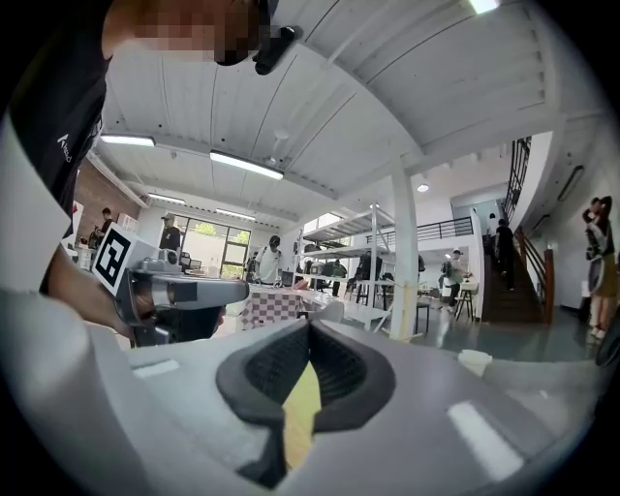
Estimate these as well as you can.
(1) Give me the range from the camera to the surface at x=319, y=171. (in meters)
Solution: 2.68 m
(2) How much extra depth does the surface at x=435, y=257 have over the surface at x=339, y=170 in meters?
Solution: 3.65 m
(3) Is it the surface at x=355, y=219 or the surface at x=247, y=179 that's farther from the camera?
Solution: The surface at x=247, y=179
